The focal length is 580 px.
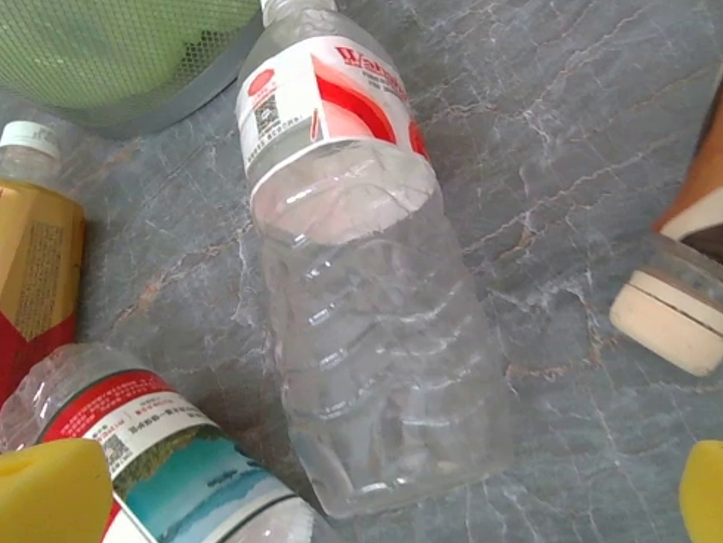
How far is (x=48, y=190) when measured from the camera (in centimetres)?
31.0

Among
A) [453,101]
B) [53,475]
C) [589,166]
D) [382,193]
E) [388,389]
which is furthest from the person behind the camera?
[453,101]

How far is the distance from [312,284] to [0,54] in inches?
8.03

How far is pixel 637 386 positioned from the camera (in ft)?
0.587

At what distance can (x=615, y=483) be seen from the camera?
175 millimetres

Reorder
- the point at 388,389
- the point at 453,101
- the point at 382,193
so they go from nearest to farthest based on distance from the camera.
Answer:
the point at 388,389
the point at 382,193
the point at 453,101

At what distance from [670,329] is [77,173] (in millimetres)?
348

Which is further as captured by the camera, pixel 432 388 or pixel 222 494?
pixel 222 494

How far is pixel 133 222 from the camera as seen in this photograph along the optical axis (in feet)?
1.068

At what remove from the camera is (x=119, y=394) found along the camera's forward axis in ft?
0.737

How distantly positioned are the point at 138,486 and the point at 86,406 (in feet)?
0.144

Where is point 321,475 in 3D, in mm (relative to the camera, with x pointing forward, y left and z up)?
(164, 11, -57)

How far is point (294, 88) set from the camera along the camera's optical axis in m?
0.199

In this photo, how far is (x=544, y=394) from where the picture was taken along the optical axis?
0.193 metres

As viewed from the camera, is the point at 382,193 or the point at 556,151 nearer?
the point at 382,193

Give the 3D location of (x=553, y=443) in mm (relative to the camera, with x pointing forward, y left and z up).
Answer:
(187, -63, -56)

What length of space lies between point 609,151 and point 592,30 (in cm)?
5.5

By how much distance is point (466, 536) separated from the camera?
0.193 metres

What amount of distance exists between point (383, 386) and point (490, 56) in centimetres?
15.6

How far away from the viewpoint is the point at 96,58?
0.893 ft

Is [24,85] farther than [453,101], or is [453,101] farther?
[24,85]

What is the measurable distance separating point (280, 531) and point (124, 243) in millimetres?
200

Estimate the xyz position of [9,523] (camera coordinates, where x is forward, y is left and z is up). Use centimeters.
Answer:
(7.5, 4.4, -3.1)
